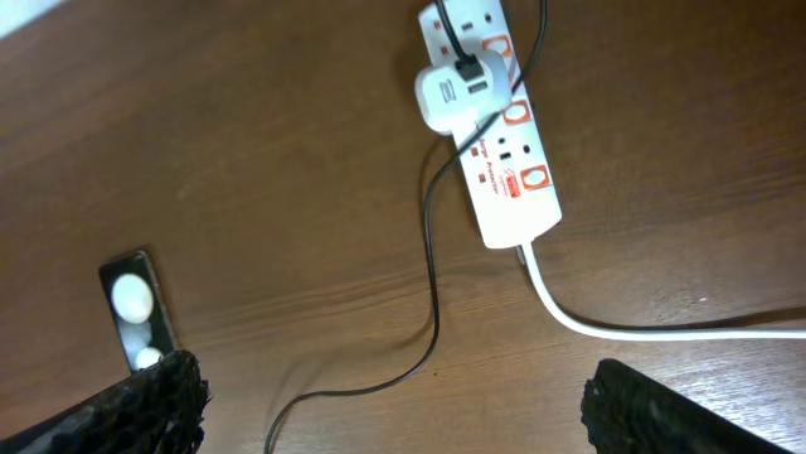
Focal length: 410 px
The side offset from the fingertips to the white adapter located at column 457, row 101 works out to 4.2 cm right.
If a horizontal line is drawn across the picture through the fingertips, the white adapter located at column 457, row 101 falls above it.
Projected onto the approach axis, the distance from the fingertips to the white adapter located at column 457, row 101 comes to 24.2 cm.
